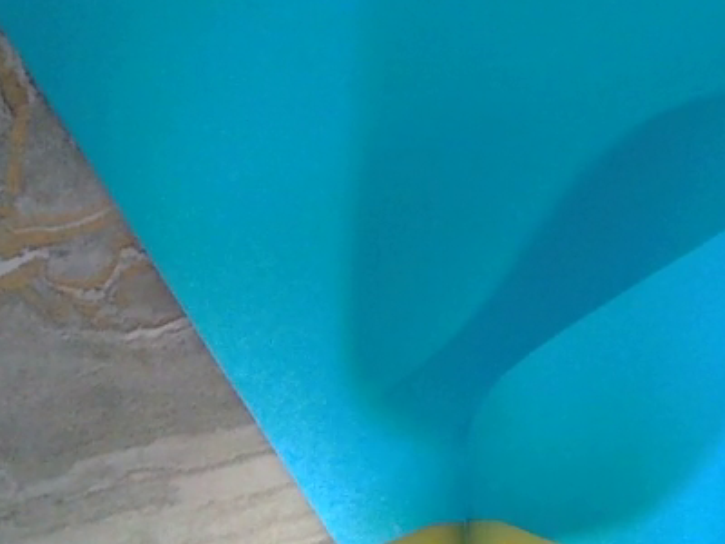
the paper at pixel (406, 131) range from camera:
9.3 cm
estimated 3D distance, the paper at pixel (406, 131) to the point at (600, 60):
3.0 cm
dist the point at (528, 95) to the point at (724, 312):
4.7 cm
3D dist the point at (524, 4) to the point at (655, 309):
4.7 cm
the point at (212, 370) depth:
10.0 cm
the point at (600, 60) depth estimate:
9.7 cm
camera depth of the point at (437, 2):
9.3 cm
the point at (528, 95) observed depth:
9.5 cm
